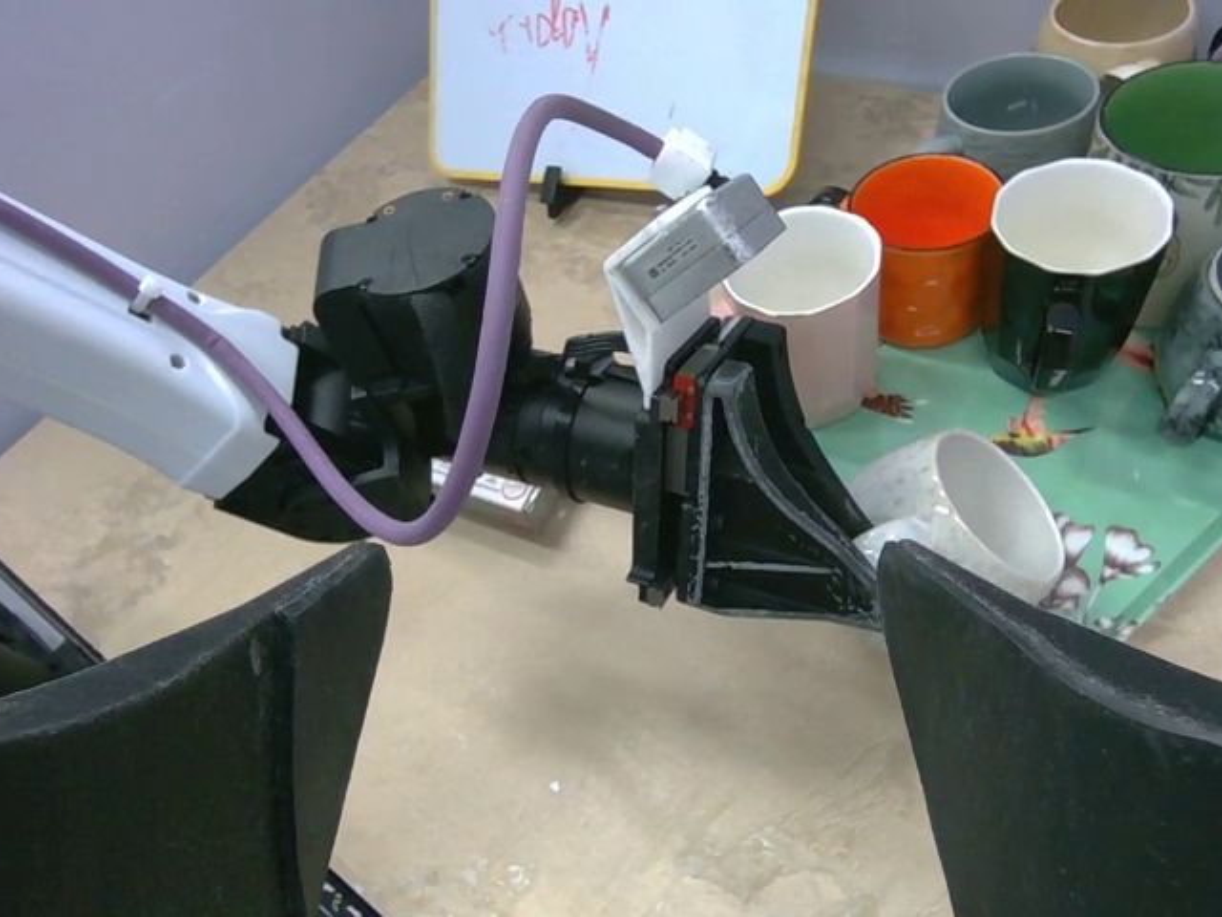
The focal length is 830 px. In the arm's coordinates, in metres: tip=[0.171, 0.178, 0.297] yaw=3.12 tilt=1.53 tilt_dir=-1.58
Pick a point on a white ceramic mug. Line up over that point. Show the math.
White ceramic mug: at (949, 497)
Spot straight below the gripper: (782, 873)
Error right in the picture: about 0.094 m
Error up in the picture: about 0.130 m
Picture right, in the arm's axes = (cos(yaw), sin(yaw)) = (cos(3.12), sin(3.12)) = (-1.000, 0.022)
Picture up, in the arm's axes = (-sin(yaw), cos(yaw)) = (-0.022, -1.000)
Move = error right * picture right + error up * picture up = 0.094 * (-1.000, 0.022) + 0.130 * (-0.022, -1.000) = (-0.097, -0.128) m
Target = tip + move = (0.171, 0.178) + (-0.097, -0.128) = (0.074, 0.050) m
Length of the move = sqrt((-0.097)^2 + (-0.128)^2) = 0.161 m
Lined up already (within 0.02 m)? 0.161 >= 0.02, so no
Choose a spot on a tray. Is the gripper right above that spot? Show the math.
Tray: at (1152, 501)
Spot straight below the gripper: (782, 873)
Error right in the picture: about 0.212 m
Error up in the picture: about 0.170 m
Picture right, in the arm's axes = (cos(yaw), sin(yaw)) = (cos(3.12), sin(3.12)) = (-1.000, 0.022)
Picture up, in the arm's axes = (-sin(yaw), cos(yaw)) = (-0.022, -1.000)
Move = error right * picture right + error up * picture up = 0.212 * (-1.000, 0.022) + 0.170 * (-0.022, -1.000) = (-0.216, -0.165) m
Target = tip + move = (0.171, 0.178) + (-0.216, -0.165) = (-0.045, 0.013) m
Length of the move = sqrt((-0.216)^2 + (-0.165)^2) = 0.272 m
Lined up (within 0.02 m)? 0.272 >= 0.02, so no
